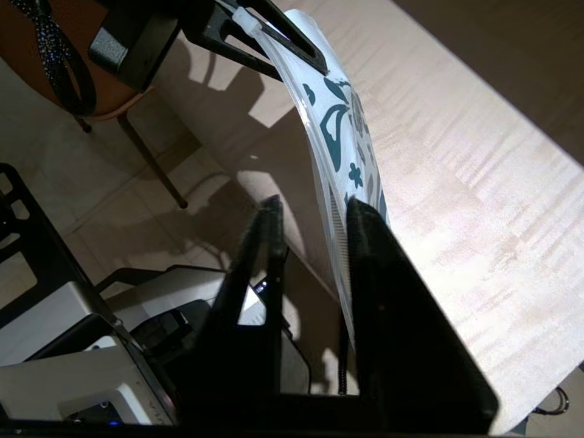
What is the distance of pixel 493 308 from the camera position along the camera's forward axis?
0.960ft

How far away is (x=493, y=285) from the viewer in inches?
11.68

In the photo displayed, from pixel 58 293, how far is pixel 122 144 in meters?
0.81

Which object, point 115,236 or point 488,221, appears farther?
point 115,236

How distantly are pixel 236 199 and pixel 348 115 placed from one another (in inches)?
37.37

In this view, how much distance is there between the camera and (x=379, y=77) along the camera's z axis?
34.3 cm

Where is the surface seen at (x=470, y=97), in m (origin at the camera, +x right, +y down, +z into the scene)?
(0.151, -0.103, 0.335)

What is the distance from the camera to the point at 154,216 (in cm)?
112.6

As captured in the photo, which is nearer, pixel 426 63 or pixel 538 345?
pixel 538 345

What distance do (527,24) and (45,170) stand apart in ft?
4.21

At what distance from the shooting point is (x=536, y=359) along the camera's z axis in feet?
0.93

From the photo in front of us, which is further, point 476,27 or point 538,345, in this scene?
point 476,27

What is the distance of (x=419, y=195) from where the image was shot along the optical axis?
31.6cm

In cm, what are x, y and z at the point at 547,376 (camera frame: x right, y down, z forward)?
(18.1, 11.1, 28.0)

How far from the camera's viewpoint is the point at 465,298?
0.29 metres

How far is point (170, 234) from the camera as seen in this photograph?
1.11 metres

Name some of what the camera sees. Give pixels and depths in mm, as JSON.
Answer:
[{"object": "bag", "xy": [340, 134], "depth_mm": 181}]

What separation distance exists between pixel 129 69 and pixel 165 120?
1099mm
